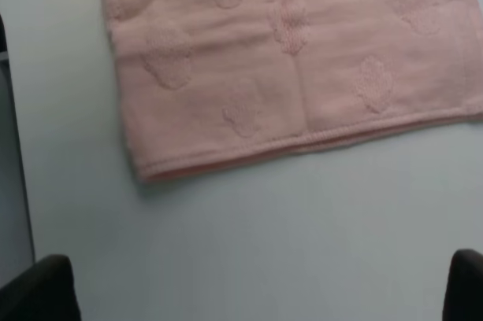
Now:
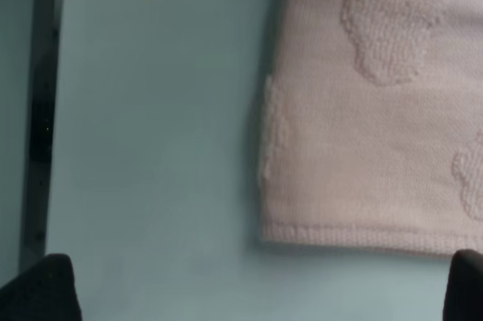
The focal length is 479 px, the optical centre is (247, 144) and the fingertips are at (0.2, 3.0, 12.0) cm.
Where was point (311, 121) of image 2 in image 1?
[144, 115]
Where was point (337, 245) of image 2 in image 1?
[174, 168]
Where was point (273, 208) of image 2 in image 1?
[137, 161]
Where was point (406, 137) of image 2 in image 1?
[195, 110]
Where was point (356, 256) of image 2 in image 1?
[197, 182]
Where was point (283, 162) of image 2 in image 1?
[135, 138]
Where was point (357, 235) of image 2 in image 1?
[183, 162]
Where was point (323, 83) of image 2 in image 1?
[145, 96]
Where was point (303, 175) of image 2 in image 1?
[147, 140]
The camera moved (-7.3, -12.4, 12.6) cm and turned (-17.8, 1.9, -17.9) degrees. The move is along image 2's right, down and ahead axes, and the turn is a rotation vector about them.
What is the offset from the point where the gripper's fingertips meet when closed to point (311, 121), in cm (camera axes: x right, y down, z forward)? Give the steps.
Match in image 1: (144, 115)
Lens distortion: small
With the camera's turn undone = (144, 115) rotated by (17.8, -1.9, 17.9) degrees = (158, -78)
Shift in y = -78 − 121 = -199 px
Pixels from centre = -78 − 144 = -222 px
Depth = (focal length × move down − pixels from centre × move ahead) / shift = (479 × (-12.4) − (-222) × 12.6) / (-199) = (-5939.6 − (-2797.2)) / (-199) = -3142.4 / (-199) = 15.8 cm
Right of the camera = (x − centre x) × depth / focal length = (311 − 247) × 15.8 / 479 = 2.1 cm
Down from the camera = (y − centre y) × depth / focal length = (121 − 144) × 15.8 / 479 = -0.8 cm
Offset = (right, down, depth) − fingertips = (2.1, -0.8, 15.8) − (0.2, 3.0, 12.0) = (1.9, -3.8, 3.8) cm
Between the fingers? no
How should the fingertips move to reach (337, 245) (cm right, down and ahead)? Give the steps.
Match in image 1: (174, 168)
Lens distortion: small
With the camera's turn undone = (174, 168) rotated by (17.8, -1.9, 17.9) degrees = (174, -9)
Shift in y = -9 − 245 = -254 px
Pixels from centre = -9 − 144 = -153 px
Depth = (focal length × move down − pixels from centre × move ahead) / shift = (479 × (-12.4) − (-153) × 12.6) / (-254) = (-5939.6 − (-1927.8)) / (-254) = -4011.8 / (-254) = 15.8 cm
Right of the camera = (x − centre x) × depth / focal length = (337 − 247) × 15.8 / 479 = 3.0 cm
Down from the camera = (y − centre y) × depth / focal length = (245 − 144) × 15.8 / 479 = 3.3 cm
Offset = (right, down, depth) − fingertips = (3.0, 3.3, 15.8) − (0.2, 3.0, 12.0) = (2.8, 0.3, 3.8) cm
Between the fingers? no
